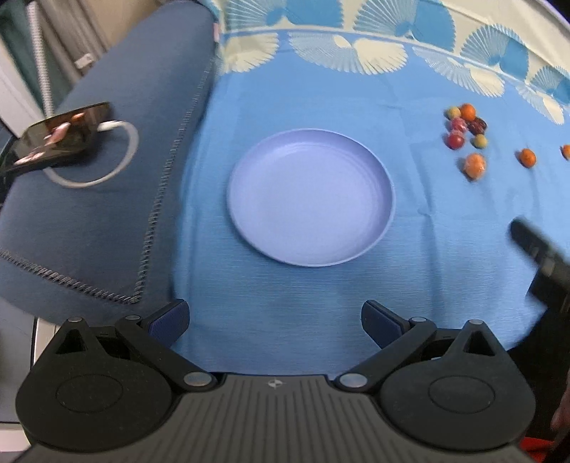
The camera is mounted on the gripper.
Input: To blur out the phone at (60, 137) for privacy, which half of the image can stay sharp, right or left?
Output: right
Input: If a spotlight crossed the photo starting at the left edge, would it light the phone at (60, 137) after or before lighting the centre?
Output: before
